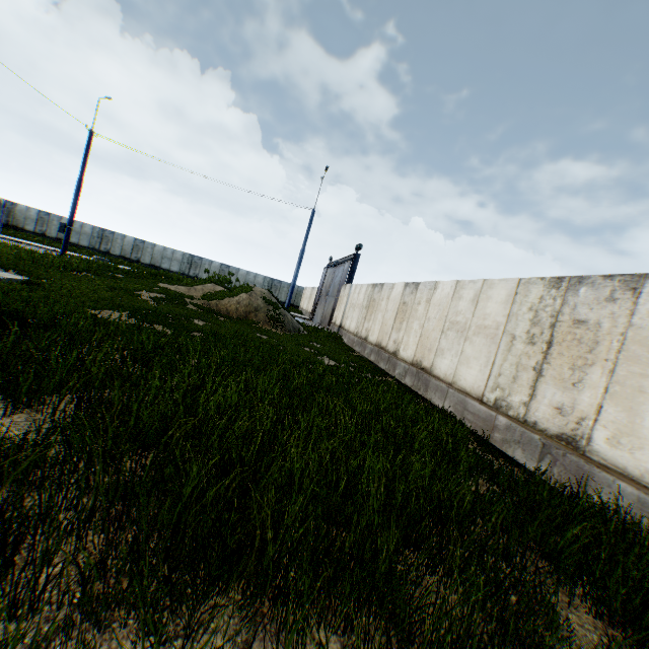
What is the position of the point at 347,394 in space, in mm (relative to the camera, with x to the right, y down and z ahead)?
(489, 1511, 6957)

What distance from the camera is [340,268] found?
2733cm

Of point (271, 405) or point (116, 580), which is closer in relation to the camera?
point (116, 580)

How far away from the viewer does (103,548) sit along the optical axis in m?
2.10

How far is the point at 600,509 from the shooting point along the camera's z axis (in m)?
4.05

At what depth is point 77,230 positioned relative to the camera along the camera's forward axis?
4069 centimetres

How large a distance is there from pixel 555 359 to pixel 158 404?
21.6 feet

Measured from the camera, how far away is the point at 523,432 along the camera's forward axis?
6160mm

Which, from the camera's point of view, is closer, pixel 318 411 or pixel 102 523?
pixel 102 523

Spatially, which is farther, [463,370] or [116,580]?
[463,370]

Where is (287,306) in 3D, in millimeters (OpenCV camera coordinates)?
(-2256, -1082, 19781)

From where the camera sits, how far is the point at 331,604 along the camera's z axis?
227 centimetres

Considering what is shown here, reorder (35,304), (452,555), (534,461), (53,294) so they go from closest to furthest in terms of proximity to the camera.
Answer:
(452,555)
(534,461)
(35,304)
(53,294)

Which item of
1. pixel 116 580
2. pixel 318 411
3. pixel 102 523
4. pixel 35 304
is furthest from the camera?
pixel 35 304

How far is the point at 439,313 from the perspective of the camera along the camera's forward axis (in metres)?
10.2

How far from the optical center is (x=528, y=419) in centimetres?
618

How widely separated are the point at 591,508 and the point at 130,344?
7.64 metres

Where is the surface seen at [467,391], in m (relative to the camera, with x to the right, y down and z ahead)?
(3.54, 1.66, 8.00)

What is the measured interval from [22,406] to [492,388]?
26.1ft

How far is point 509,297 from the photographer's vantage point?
24.6ft

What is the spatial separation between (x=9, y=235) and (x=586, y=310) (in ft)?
139

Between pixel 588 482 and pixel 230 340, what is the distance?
8.77 meters

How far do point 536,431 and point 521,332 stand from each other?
205cm
